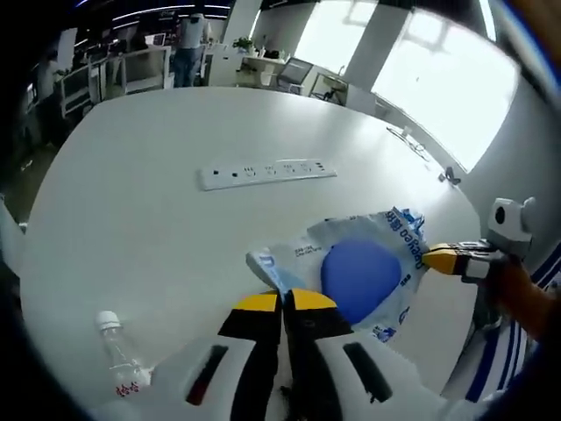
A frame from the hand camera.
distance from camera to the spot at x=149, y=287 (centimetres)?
approximately 15.4 cm

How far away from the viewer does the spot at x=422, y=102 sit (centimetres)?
approximately 151.6 cm

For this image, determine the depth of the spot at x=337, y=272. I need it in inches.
approximately 5.4 in

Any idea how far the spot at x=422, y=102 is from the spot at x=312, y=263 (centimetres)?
approximately 255.2 cm

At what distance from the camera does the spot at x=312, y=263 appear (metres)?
approximately 0.140 m

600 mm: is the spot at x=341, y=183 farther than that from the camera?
no

